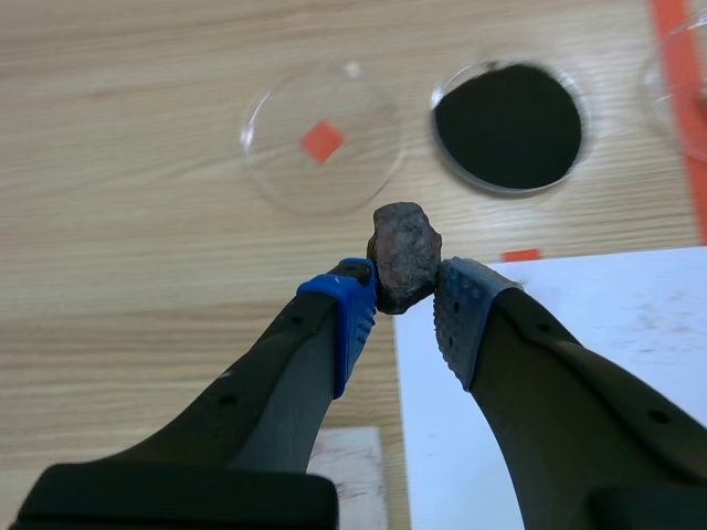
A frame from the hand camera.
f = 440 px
> Which is further off, the reddish-brown mineral at pixel 404,257 or pixel 83,351?
A: pixel 83,351
B: the reddish-brown mineral at pixel 404,257
A
> Which is further off, pixel 339,478 or pixel 513,310?
A: pixel 513,310
B: pixel 339,478
B
> Guess how far pixel 591,285 is from the lens.
A: 218 mm
B: 374 mm
C: 127 mm
D: 643 mm
A
> In this picture, how far from the camera is pixel 28,243?
A: 669 mm
B: 244 mm
C: 404 mm
B
> Give me the depth of pixel 517,137.
A: 344 mm
B: 230 mm
B
> What distance is pixel 444,44 from the camera at?
A: 351 mm
B: 711 mm
C: 247 mm
D: 500 mm
C
> Distance of the reddish-brown mineral at pixel 404,257 relative to pixel 444,44?
A: 53 mm
B: 177 mm
C: 97 mm
B
> If I drew a straight line from pixel 83,351 to pixel 28,243, how long would it be?
A: 72 mm
B: 41 mm
A
